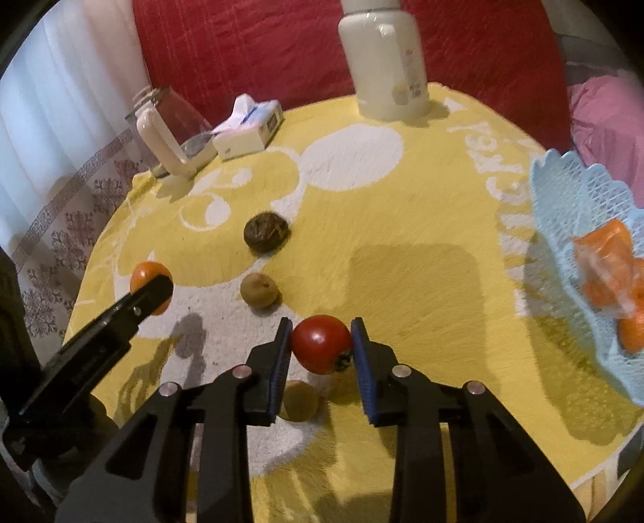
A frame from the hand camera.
### the camera and the surface at column 426, row 245 more than 300 mm apart?
No

### Looking at this photo, what's the depth of the surface at column 392, row 414? (Unit: millimeters) Reply in plain English.
Somewhere near 62 mm.

### From where the camera stands, is the surface at column 242, row 262 or the surface at column 158, row 236 closer? Reply in plain English.
Should be the surface at column 242, row 262.

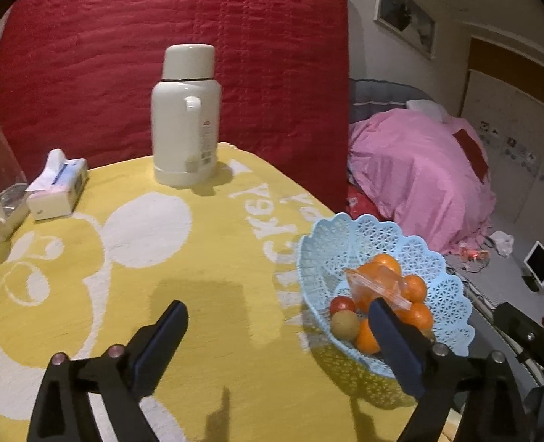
### the camera and the surface at column 328, row 425 more than 89 mm apart?
Yes

### Looking at this photo, what's the depth of the surface at column 190, row 110? (Unit: millimeters) Reply in plain English.
Somewhere near 290 mm.

### From where the camera stands, is the surface at column 140, row 366 or the surface at column 84, row 322 closer? Reply in plain English.
Should be the surface at column 140, row 366.

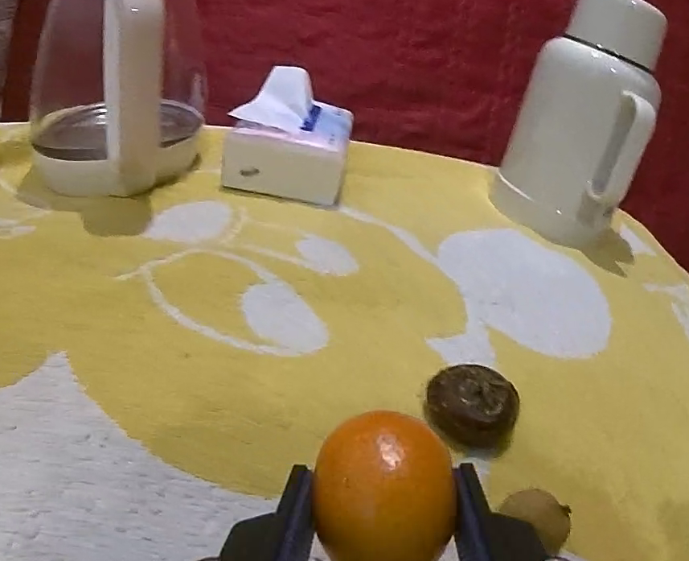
### the camera and the surface at column 666, row 96 more than 400 mm apart?
Yes

### Looking at this photo, what's the depth of the surface at column 166, row 31? (Unit: millimeters) Reply in plain English.
Somewhere near 324 mm.

### From where the camera stands, is the surface at column 320, row 18 or the surface at column 437, row 536 closer? Reply in plain English.
Should be the surface at column 437, row 536.

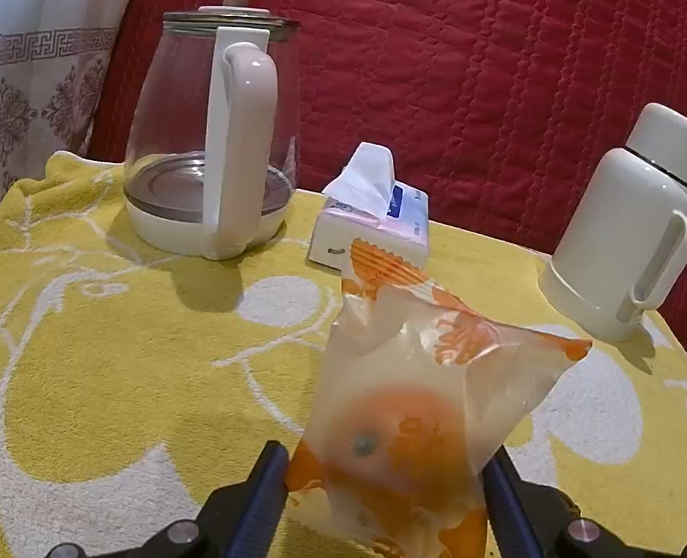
### the camera and the surface at column 603, row 282 more than 800 mm apart?
No

### Looking at this photo, what's the depth of the surface at column 44, row 131? (Unit: millimeters) Reply in plain English.
Somewhere near 568 mm.

### From where the camera stands, is the surface at column 512, row 393 or the surface at column 593, row 209 closer? Reply in plain English.
Should be the surface at column 512, row 393.

